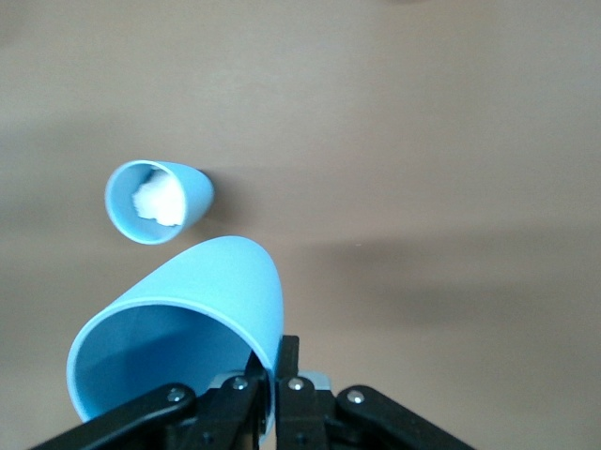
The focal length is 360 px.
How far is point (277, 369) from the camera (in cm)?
13.0
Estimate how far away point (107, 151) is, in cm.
44.1
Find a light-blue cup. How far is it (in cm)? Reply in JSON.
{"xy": [189, 325], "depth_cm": 19.3}
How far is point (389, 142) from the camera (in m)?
0.400
